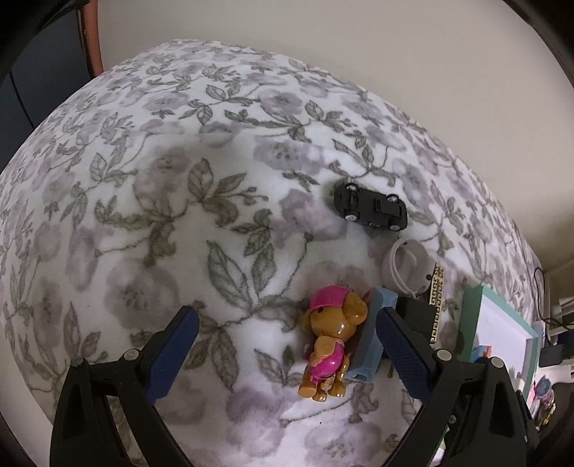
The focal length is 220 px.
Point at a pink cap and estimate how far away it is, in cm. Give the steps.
Position in the image: (332, 295)
Edges: (311, 299), (347, 294)
Size in the image = √((347 − 311)² + (299 − 294)²) = 36 px
True size ≈ 2.4 cm
Distance from the camera = focal length × true size / size in the image = 220 × 2.4 / 36 = 14.7 cm
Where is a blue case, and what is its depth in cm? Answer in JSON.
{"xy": [365, 359], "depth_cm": 11.7}
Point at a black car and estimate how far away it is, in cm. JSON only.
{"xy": [363, 206], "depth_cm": 18.1}
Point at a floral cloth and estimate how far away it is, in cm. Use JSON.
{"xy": [182, 180], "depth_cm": 18.2}
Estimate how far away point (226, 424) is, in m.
0.117
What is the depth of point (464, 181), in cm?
27.8
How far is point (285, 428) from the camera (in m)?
0.123
